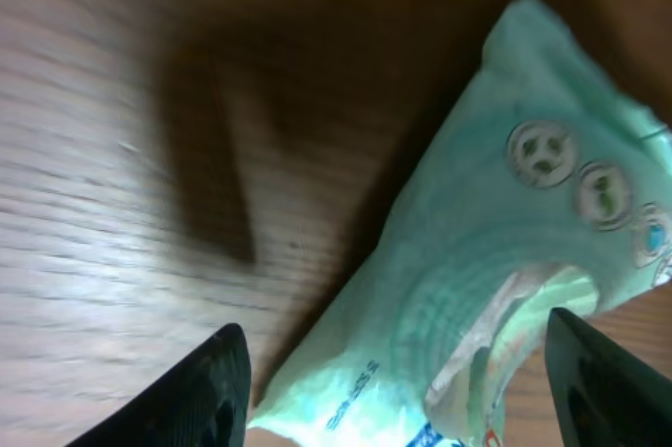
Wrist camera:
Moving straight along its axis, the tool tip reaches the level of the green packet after one centimetre.
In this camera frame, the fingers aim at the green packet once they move up.
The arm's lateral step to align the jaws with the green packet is three centimetres right.
